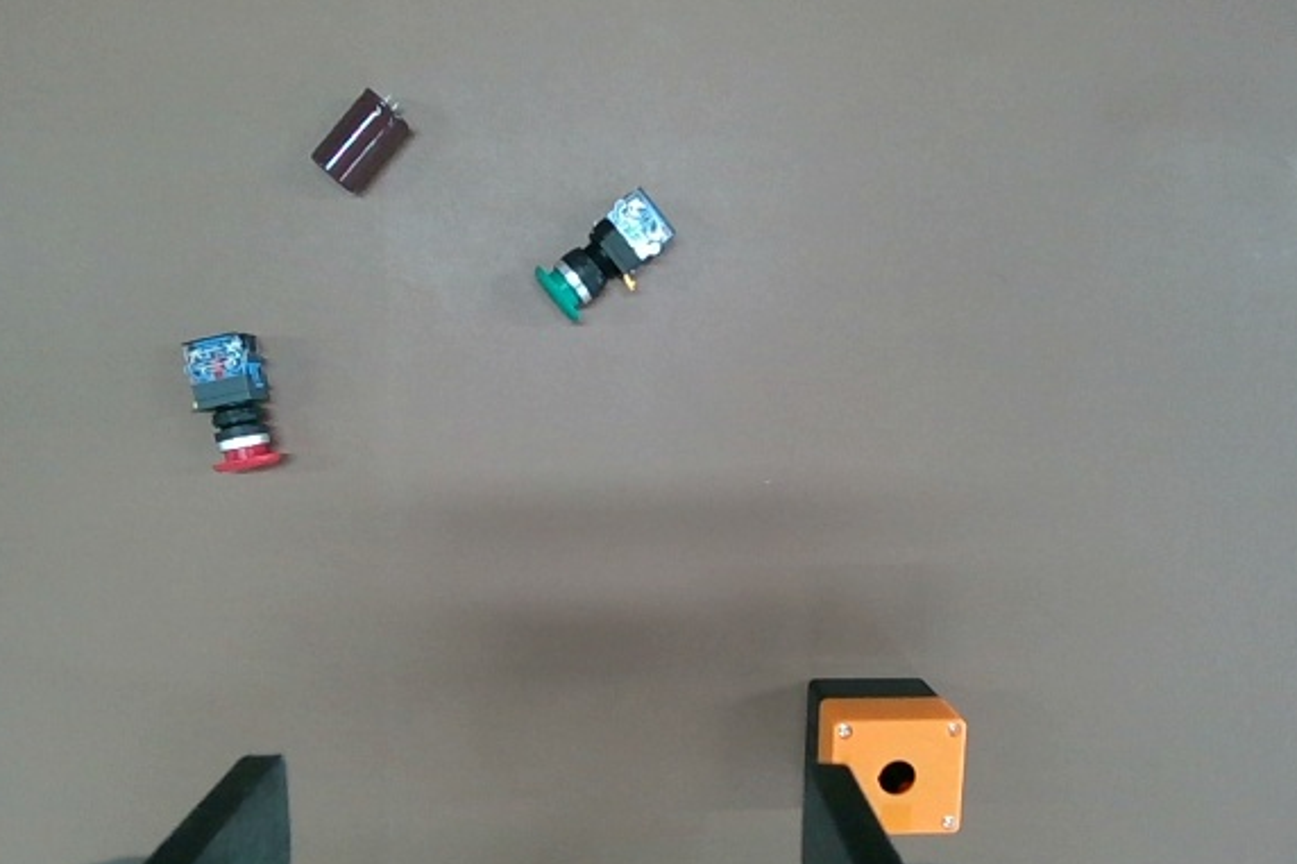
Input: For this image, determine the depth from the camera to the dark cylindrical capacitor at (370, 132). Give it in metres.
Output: Looks like 0.488 metres.
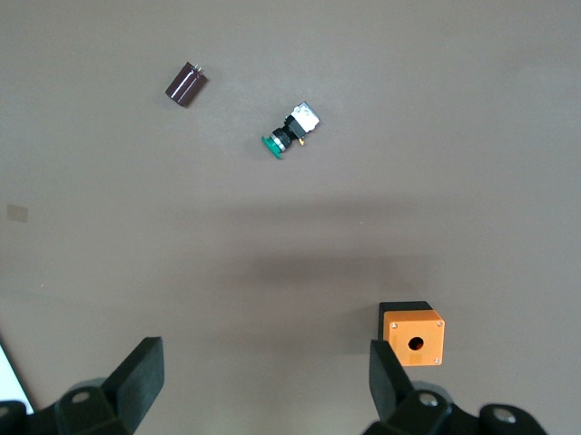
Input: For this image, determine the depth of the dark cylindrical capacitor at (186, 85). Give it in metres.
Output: Looks like 0.459 metres.
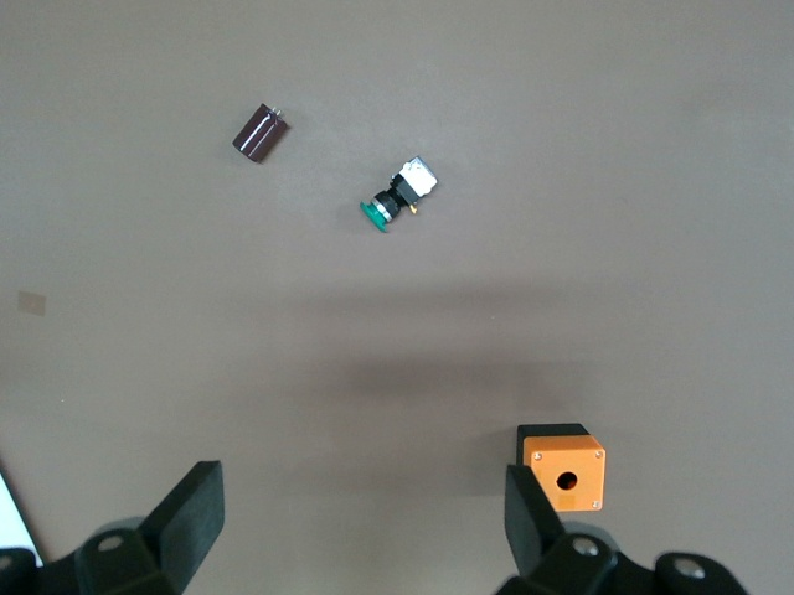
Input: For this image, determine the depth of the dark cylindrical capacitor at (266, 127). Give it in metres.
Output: Looks like 0.473 metres.
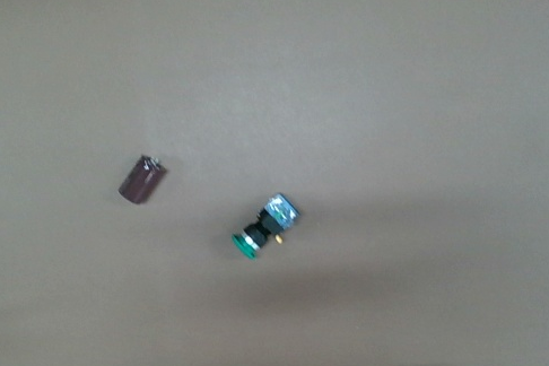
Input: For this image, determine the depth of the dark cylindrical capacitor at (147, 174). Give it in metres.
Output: Looks like 0.494 metres.
